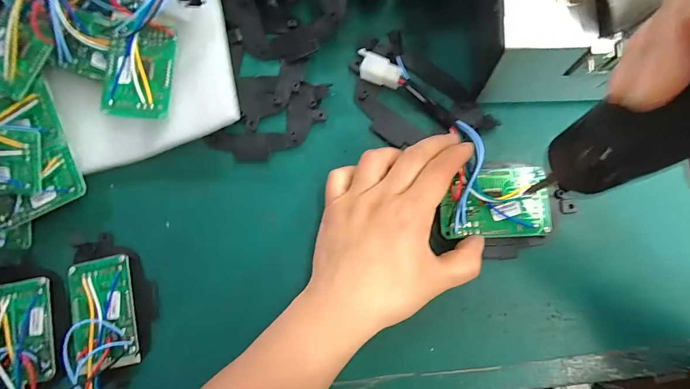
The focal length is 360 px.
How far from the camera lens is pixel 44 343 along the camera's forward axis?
0.278 meters

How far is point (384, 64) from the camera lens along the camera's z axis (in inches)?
10.63

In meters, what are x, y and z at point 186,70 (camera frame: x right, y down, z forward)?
(-0.121, -0.095, 0.279)

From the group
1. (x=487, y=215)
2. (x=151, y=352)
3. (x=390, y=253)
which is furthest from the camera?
(x=151, y=352)

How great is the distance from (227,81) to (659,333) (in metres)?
0.349

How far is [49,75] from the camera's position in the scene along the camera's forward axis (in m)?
0.300

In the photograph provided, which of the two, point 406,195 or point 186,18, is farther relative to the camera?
point 186,18

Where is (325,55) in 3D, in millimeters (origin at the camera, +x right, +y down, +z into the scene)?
(-15, -113, 292)

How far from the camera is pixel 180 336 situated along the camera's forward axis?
27.8 centimetres

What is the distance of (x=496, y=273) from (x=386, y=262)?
0.097 meters

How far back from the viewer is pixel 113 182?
30.0 centimetres

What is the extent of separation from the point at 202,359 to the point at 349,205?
0.169 metres

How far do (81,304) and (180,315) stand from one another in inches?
3.05

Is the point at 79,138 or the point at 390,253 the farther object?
the point at 79,138

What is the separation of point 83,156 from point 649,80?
1.167ft

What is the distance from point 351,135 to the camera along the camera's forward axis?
0.285 m

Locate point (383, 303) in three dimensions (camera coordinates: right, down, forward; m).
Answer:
(0.024, 0.068, 0.220)

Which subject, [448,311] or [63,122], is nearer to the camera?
[448,311]

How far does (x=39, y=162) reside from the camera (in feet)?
0.926

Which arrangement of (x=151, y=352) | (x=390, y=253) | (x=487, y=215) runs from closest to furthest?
1. (x=390, y=253)
2. (x=487, y=215)
3. (x=151, y=352)

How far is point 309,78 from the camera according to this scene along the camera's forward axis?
29.2 centimetres

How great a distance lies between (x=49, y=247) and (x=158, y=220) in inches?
3.64

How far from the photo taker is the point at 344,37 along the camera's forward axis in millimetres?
293
